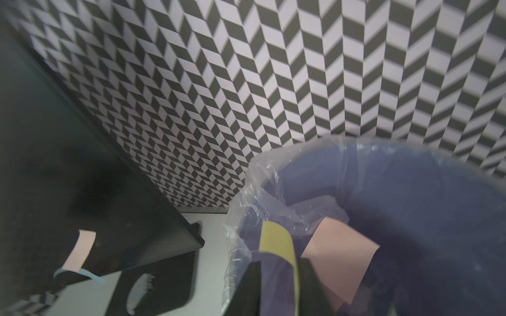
(1) Please estimate the fingertips' distance from the lined purple bin at (410, 191).
(A) 0.473 meters
(B) 1.022 meters
(C) 2.208 meters
(D) 0.219 meters
Solution: D
(2) Please estimate the fingertips' distance from the pink note at (342, 260).
(A) 0.110 meters
(B) 0.072 meters
(C) 0.170 meters
Solution: C
